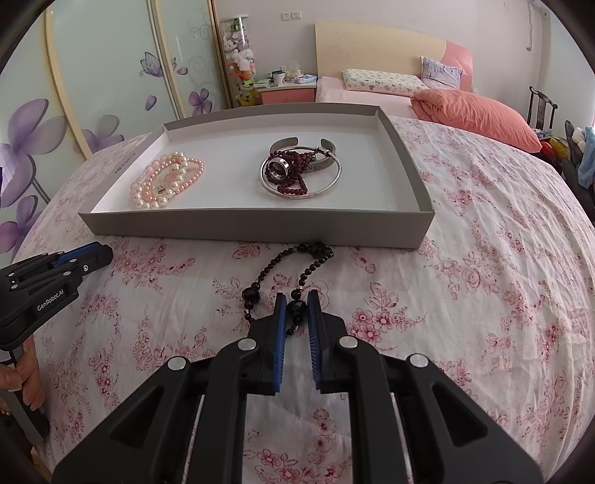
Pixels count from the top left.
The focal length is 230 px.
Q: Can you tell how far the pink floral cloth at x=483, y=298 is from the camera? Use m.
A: 0.113 metres
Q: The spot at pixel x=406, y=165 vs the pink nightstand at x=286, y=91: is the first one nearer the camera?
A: yes
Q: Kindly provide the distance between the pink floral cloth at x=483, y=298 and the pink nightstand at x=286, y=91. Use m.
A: 1.900 metres
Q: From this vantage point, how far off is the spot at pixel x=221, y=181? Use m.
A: 0.211 metres
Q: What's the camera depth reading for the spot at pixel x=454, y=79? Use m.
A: 1.248 metres
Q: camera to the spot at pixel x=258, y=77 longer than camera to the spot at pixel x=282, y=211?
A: yes
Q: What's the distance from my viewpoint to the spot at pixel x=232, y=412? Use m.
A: 0.047 metres
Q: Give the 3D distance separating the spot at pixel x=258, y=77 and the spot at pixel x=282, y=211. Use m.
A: 2.231 metres
